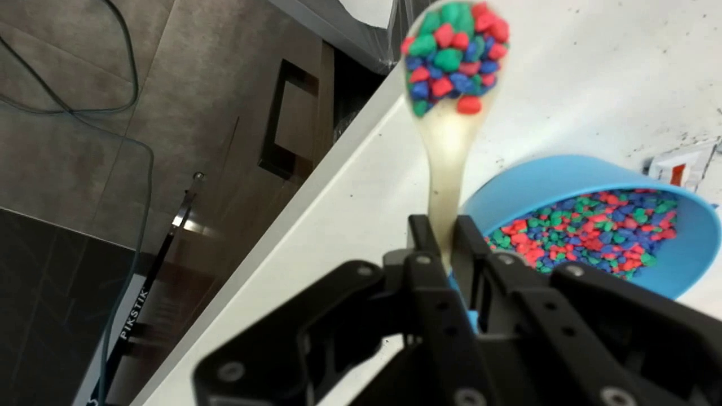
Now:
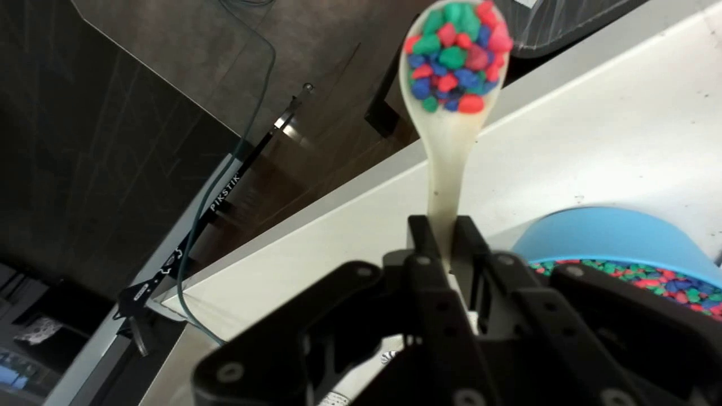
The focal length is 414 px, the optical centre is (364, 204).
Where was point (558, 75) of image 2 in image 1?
hidden
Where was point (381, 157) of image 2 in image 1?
[289, 198]
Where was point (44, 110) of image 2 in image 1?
out of view
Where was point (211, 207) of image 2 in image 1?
[121, 336]
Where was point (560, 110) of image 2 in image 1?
hidden
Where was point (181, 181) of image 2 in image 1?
[83, 324]
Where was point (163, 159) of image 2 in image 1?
[54, 306]
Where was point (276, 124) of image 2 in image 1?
[174, 223]
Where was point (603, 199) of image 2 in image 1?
[523, 154]
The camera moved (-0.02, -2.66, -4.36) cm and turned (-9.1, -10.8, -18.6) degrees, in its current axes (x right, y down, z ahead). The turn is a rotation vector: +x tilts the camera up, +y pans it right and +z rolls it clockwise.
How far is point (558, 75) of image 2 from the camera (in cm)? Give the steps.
Same point in image 1: hidden, so can't triangulate
Depth by eye ≈ 24.6 cm
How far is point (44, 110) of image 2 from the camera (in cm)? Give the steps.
Same point in image 1: out of view, so can't triangulate
Depth by eye ≈ 219.3 cm
